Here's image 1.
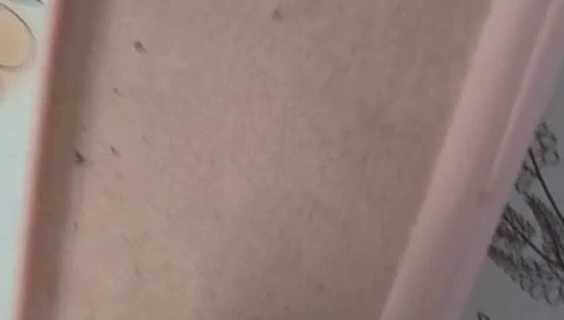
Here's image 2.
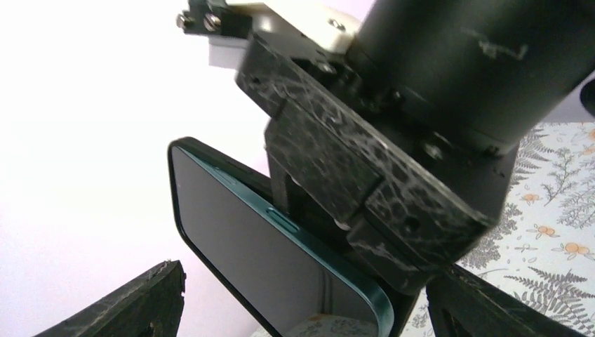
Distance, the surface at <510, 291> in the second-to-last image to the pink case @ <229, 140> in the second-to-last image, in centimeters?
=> 4.8 cm
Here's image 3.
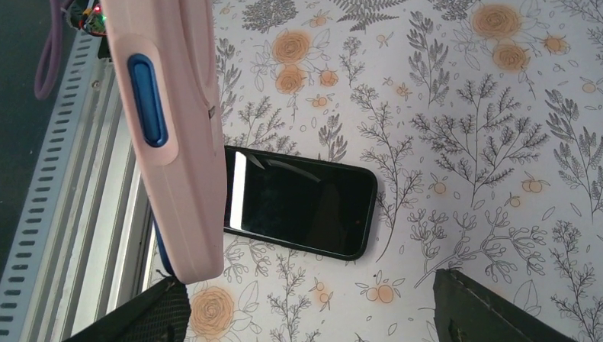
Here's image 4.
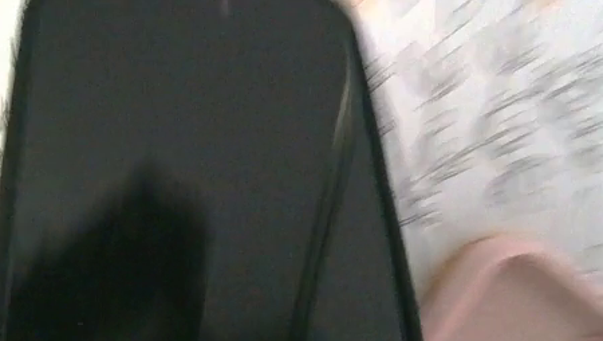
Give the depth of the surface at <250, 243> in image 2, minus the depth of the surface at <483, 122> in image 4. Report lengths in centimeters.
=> -3.1 cm
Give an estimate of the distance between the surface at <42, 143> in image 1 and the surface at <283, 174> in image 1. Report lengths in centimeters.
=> 4.8 cm
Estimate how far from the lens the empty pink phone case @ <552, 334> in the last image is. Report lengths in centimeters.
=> 17.5 cm
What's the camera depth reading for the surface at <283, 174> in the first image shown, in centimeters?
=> 9.3 cm
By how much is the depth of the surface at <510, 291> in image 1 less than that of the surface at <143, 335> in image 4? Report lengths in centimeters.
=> 2.8 cm
